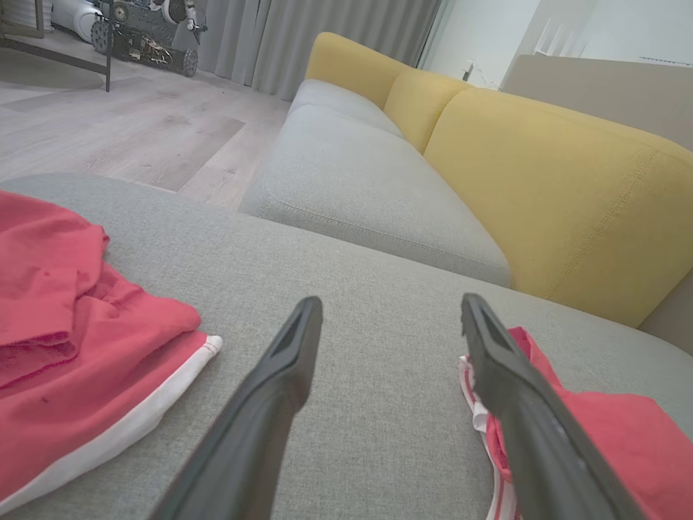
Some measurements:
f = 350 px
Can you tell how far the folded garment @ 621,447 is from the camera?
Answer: Depth: 21.4 centimeters.
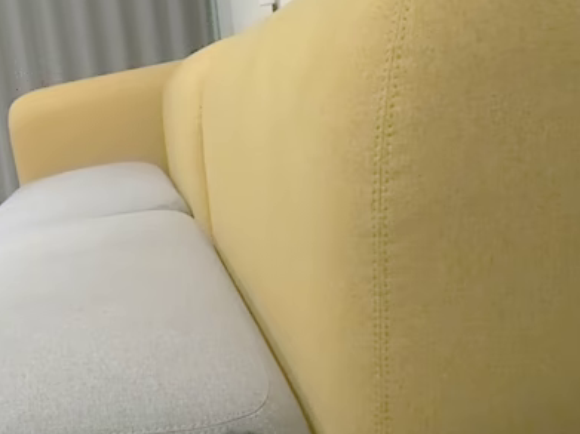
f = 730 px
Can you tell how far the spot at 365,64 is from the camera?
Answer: Depth: 56.4 centimeters.
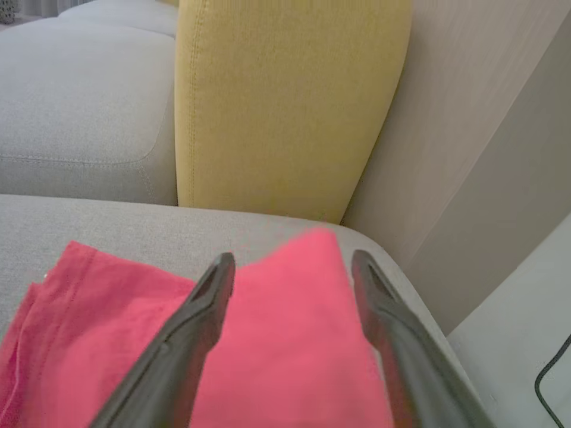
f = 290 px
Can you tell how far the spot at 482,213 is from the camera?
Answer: Depth: 38.2 centimeters.
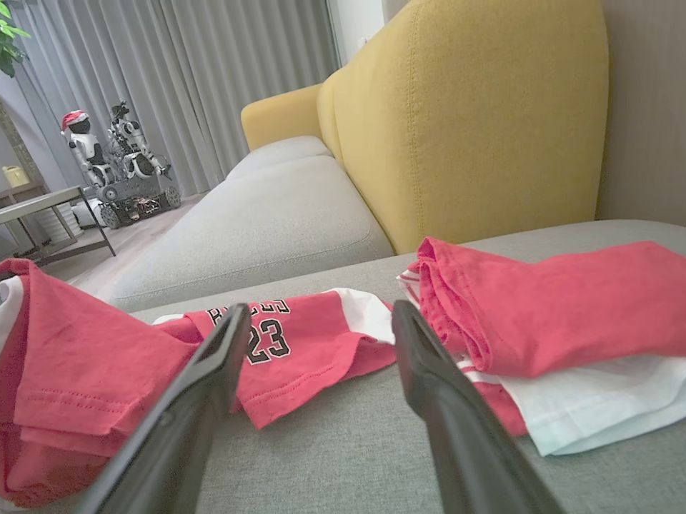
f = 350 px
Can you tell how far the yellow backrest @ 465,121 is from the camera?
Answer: Depth: 50.4 centimeters.
